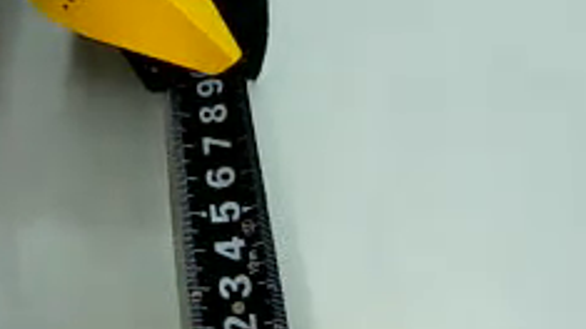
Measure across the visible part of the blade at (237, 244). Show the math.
Actual size ≈ 2.1 cm
Endpoints: (187, 250), (274, 241)
Apparent size = √((274 - 187)² + (250 - 241)²) = 87 px
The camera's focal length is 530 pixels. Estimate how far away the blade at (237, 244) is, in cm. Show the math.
Distance from the camera = focal length × actual size / apparent size = 530 × 2.1 / 87 = 12.8 cm
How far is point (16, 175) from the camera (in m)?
0.161
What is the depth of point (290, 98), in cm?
16.6
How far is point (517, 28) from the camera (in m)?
0.171
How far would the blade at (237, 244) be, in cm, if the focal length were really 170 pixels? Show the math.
Distance from the camera = focal length × actual size / apparent size = 170 × 2.1 / 87 = 4.1 cm
